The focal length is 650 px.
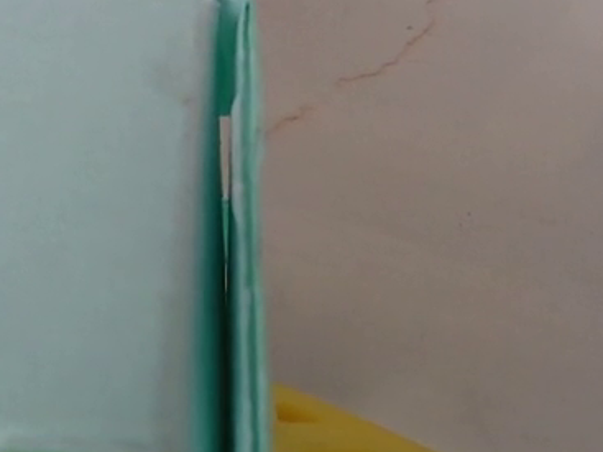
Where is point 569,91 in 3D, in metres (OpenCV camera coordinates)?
(0.070, -0.036, 0.180)

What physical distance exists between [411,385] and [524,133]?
0.072m

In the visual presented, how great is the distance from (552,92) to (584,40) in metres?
0.018

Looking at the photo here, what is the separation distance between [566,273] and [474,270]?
0.072 ft

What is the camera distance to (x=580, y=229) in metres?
0.172

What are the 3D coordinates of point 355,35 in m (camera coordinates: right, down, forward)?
(0.015, -0.054, 0.183)

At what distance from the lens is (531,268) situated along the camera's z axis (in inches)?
6.70

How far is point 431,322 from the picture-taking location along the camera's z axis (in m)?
0.167

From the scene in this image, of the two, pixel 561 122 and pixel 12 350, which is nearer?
pixel 12 350

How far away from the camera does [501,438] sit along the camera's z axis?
0.162 meters

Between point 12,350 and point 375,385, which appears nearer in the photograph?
point 12,350

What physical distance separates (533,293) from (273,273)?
64mm

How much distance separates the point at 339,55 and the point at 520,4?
0.170ft

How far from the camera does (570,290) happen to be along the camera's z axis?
0.555ft

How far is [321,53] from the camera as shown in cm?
18.2

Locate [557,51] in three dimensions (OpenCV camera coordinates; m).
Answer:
(0.069, -0.047, 0.182)

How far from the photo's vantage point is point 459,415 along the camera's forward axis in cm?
16.3

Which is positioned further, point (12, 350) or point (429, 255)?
point (429, 255)

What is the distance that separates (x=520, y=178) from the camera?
0.175 meters

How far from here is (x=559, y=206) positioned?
0.173 meters
